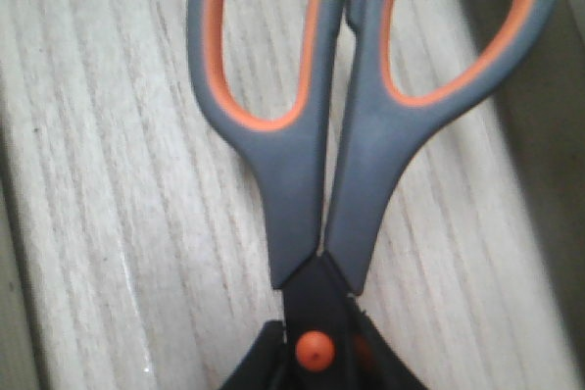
> Which sits nearest the claw tips: the open drawer located at [119, 246] or the scissors located at [323, 176]?
Considering the open drawer located at [119, 246] and the scissors located at [323, 176], the one nearest the gripper tips turns out to be the scissors.
